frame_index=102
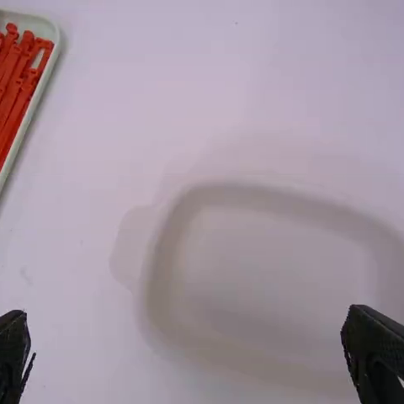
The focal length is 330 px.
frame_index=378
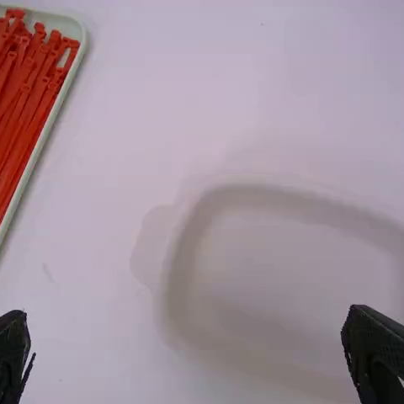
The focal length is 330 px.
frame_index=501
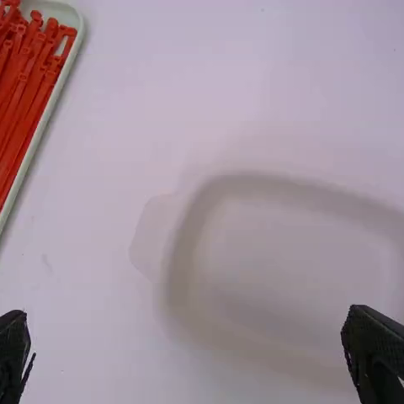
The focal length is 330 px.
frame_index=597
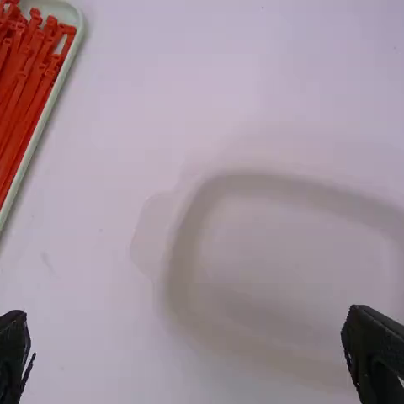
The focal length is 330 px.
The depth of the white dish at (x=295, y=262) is 26.0 centimeters.
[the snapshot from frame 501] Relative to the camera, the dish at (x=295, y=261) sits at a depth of 26.1 centimeters.
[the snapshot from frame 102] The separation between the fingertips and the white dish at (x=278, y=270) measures 18.7 centimeters.
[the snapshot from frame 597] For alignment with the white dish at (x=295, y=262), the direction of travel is right.
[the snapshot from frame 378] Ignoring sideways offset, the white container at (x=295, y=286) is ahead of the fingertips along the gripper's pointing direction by 13.6 centimeters.
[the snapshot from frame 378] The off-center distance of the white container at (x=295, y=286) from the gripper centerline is 8.5 centimeters to the right.
